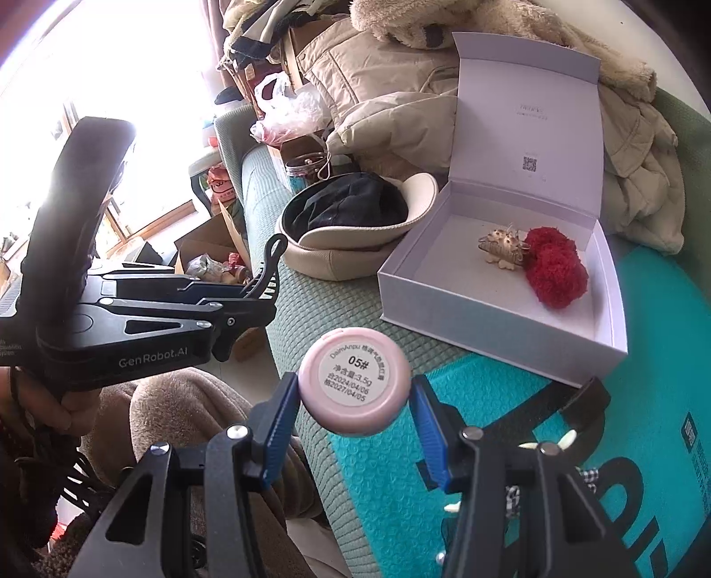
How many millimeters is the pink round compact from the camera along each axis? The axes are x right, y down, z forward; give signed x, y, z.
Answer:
(0, 29, 112)
